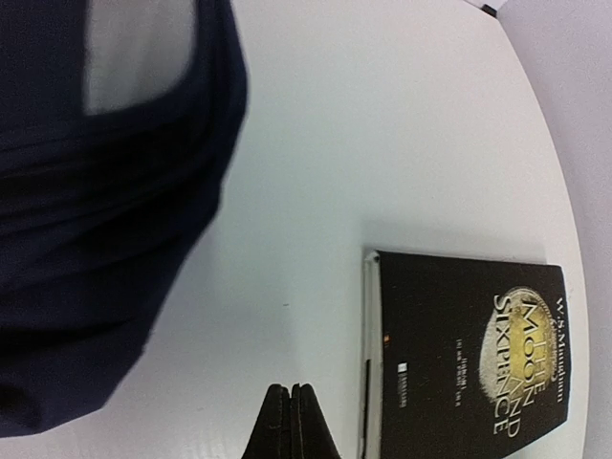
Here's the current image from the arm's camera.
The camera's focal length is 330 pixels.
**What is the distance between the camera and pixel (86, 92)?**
0.179 m.

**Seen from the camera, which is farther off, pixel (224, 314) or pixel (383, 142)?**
Pixel (383, 142).

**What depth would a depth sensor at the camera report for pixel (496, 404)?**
0.179 m.

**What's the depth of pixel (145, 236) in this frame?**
0.170 m.

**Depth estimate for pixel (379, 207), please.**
0.213 m.

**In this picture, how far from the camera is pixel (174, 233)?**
0.176 m.

